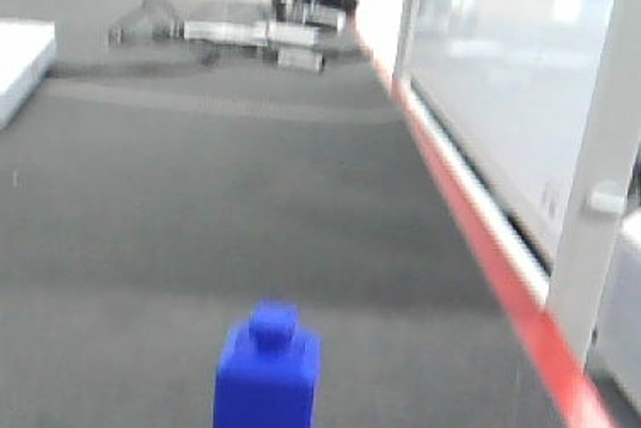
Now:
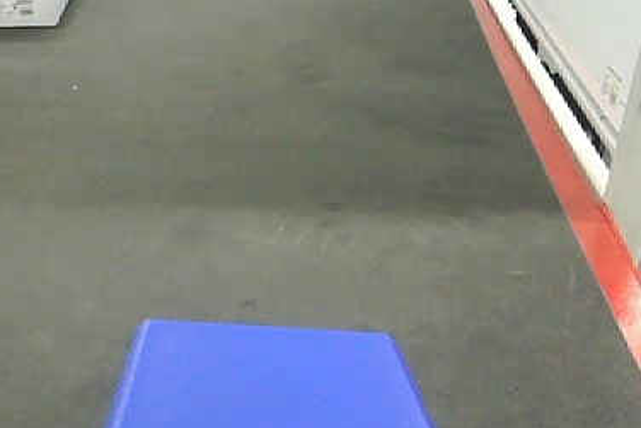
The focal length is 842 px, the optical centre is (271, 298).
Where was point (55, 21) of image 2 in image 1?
[2, 122]
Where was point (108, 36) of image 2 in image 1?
[54, 138]
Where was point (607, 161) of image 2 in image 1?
[549, 270]
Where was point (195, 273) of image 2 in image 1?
[121, 353]
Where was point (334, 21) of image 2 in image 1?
[282, 141]
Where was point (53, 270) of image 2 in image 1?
out of view
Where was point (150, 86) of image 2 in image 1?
[93, 182]
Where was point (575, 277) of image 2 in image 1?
[521, 376]
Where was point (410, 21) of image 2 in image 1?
[354, 146]
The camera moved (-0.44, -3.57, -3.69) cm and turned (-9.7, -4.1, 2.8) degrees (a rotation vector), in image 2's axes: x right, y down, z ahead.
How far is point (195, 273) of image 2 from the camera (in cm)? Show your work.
In image 1: (121, 353)
Lens distortion: small
Without the rotation = (121, 353) rotated by (9.7, 4.1, -2.8) degrees = (182, 216)
Shift in y = 216 - 273 = -57 px
Pixels from centre = 216 - 298 = -82 px
Depth = (focal length × move down - pixels from centre × move ahead) / shift = (842 × (-3.57) - (-82) × (-3.69)) / (-57) = (-3005.94 - 302.58) / (-57) = -3308.52 / (-57) = 58.0 cm
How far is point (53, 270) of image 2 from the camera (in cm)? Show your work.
In image 1: out of view, so can't triangulate
Estimated depth ≈ 57.8 cm
